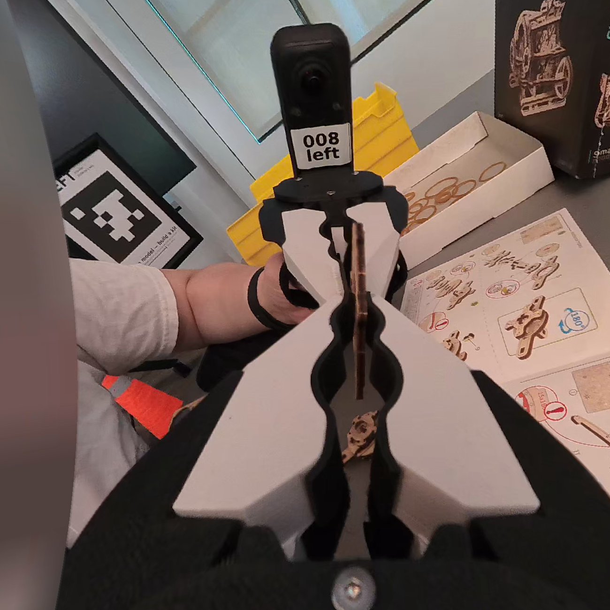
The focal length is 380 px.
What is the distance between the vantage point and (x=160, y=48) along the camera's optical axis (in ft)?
8.812

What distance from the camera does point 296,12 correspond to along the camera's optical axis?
2547 mm

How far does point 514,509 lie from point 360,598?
0.096 feet

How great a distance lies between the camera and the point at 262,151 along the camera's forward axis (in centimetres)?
295.9

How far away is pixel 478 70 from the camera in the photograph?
2487 millimetres

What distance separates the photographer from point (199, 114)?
2.842 metres

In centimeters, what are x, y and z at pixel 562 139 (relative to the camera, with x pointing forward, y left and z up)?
(27.3, -20.2, 12.8)

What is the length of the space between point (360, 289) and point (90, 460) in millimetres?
343

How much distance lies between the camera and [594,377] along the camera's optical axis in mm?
167

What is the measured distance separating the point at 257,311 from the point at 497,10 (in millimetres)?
370

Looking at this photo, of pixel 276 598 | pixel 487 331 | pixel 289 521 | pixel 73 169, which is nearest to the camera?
pixel 276 598

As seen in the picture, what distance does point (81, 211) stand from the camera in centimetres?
92.8

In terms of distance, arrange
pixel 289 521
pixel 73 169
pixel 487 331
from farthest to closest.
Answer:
pixel 73 169 → pixel 487 331 → pixel 289 521

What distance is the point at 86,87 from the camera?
1.376 m

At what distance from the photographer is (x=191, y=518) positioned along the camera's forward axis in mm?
65

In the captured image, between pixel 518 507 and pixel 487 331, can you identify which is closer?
pixel 518 507

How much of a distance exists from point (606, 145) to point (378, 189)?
0.558 ft

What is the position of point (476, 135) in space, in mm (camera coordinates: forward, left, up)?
(450, -215, 207)

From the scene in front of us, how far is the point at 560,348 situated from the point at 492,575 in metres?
0.181

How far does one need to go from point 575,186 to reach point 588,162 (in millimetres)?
33

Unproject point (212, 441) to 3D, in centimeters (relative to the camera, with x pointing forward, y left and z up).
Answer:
(7.9, 1.7, -2.8)

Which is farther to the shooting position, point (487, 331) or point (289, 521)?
point (487, 331)
